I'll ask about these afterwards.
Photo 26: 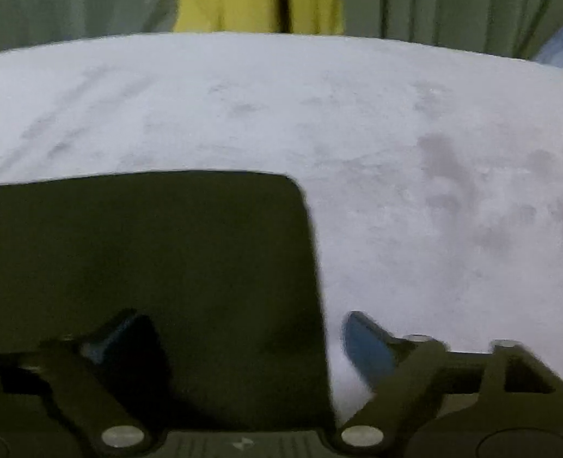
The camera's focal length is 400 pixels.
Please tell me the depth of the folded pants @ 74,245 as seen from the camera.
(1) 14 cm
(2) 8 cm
(1) 14 cm
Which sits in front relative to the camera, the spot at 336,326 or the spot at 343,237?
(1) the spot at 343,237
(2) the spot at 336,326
(2) the spot at 336,326
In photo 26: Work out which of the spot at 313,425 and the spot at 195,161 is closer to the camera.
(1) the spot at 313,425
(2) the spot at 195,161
(1) the spot at 313,425
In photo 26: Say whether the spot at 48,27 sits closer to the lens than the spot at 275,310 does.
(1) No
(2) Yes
(1) No
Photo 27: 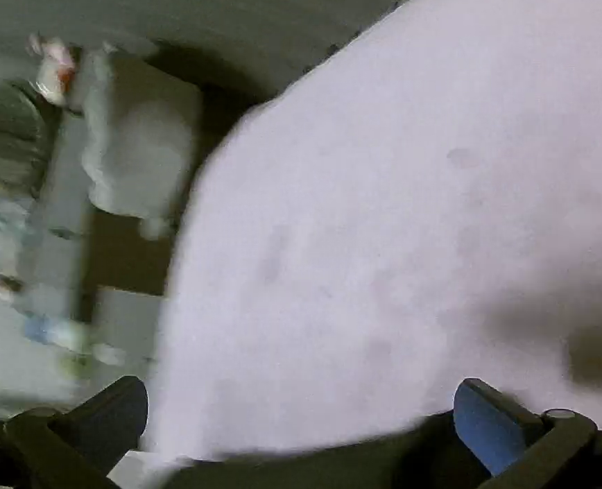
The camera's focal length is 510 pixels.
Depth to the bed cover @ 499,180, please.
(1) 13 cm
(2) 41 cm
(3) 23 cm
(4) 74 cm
(3) 23 cm
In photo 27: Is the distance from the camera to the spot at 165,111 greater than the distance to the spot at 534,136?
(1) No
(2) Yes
(2) Yes
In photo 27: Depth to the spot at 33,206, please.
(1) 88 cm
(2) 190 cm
(2) 190 cm
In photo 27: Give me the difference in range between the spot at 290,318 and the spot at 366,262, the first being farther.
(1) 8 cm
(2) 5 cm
(1) 8 cm
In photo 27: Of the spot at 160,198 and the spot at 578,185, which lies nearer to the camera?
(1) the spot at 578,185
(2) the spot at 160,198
(1) the spot at 578,185
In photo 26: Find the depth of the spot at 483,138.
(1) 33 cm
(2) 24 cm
(2) 24 cm
